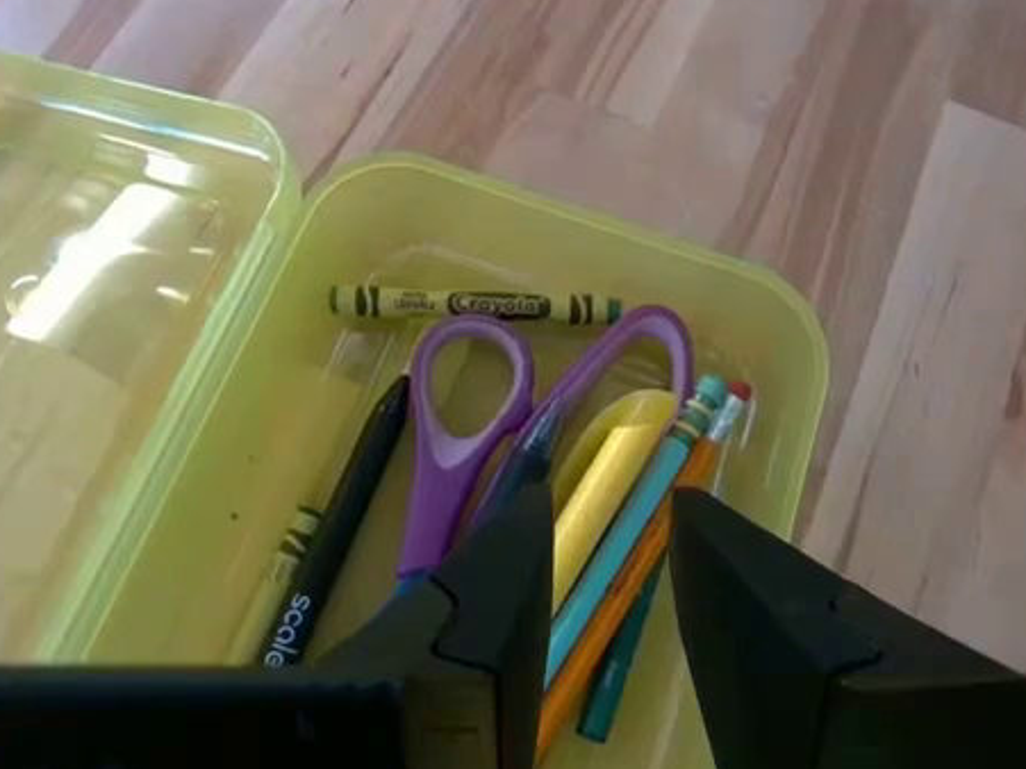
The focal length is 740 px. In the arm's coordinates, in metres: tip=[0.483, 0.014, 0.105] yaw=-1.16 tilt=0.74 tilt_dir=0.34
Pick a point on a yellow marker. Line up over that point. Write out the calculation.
Yellow marker: at (619, 440)
Spot straight below the gripper: (580, 595)
Offset right in the picture ≈ 0.009 m
Offset up in the picture ≈ 0.036 m
Picture right, in the arm's axes = (cos(yaw), sin(yaw)) = (cos(-1.16), sin(-1.16)) = (0.399, -0.917)
Picture up, in the arm's axes = (-sin(yaw), cos(yaw)) = (0.917, 0.399)
Move = offset right · picture right + offset up · picture up = 0.009 · (0.399, -0.917) + 0.036 · (0.917, 0.399) = (0.037, 0.006) m
Target = tip + move = (0.483, 0.014) + (0.037, 0.006) = (0.520, 0.020) m
Distance to move = √(0.037² + 0.006²) = 0.037 m
Lined up before moving (within 0.02 m)? 0.037 ≥ 0.02, so no
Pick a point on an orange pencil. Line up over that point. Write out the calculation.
Orange pencil: at (574, 676)
Spot straight below the gripper: (580, 595)
Offset right in the picture ≈ 0.000 m
Offset up in the picture ≈ -0.018 m
Picture right, in the arm's axes = (cos(yaw), sin(yaw)) = (cos(-1.16), sin(-1.16)) = (0.399, -0.917)
Picture up, in the arm's axes = (-sin(yaw), cos(yaw)) = (0.917, 0.399)
Move = offset right · picture right + offset up · picture up = 0.000 · (0.399, -0.917) + (-0.018) · (0.917, 0.399) = (-0.017, -0.007) m
Target = tip + move = (0.483, 0.014) + (-0.017, -0.007) = (0.466, 0.007) m
Distance to move = √((-0.017)² + (-0.007)²) = 0.018 m
Lined up before moving (within 0.02 m)? 0.018 < 0.02, so yes
